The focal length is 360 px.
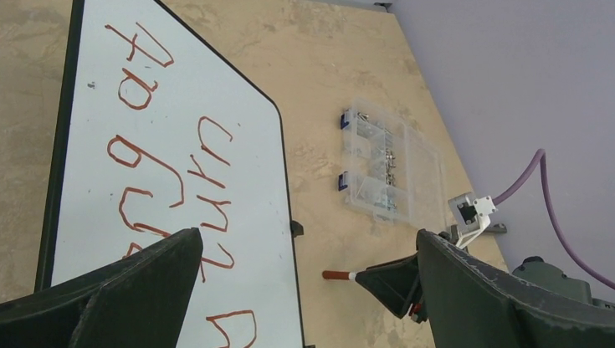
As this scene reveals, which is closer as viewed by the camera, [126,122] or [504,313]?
[504,313]

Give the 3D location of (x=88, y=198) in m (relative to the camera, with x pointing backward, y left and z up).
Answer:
(-0.226, 0.134, -0.015)

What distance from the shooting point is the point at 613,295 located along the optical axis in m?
0.66

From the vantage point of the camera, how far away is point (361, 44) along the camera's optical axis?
0.76 m

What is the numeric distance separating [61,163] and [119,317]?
0.17 m

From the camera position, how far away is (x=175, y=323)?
12.4cm

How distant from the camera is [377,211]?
0.56 m

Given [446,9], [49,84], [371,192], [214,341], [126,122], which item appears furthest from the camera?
[446,9]

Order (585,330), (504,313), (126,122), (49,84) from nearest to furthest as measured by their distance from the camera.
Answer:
(585,330) → (504,313) → (126,122) → (49,84)

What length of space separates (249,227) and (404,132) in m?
0.43

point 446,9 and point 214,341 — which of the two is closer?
point 214,341

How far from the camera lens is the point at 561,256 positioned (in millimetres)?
716

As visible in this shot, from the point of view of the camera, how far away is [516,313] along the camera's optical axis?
7.0cm

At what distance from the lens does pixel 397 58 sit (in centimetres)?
81.9

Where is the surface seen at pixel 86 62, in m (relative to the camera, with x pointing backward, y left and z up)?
(-0.250, 0.149, 0.075)

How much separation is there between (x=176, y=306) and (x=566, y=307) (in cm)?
11.4

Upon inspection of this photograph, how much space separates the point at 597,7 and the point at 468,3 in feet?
0.79

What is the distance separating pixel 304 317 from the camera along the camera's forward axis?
47.1 centimetres

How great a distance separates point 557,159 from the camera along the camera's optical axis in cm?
68.9

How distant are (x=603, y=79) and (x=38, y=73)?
845 mm

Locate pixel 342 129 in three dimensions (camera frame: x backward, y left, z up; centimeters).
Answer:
(-63.3, -6.3, 7.9)

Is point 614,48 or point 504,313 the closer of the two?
point 504,313

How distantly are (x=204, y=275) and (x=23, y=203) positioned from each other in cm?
19.8
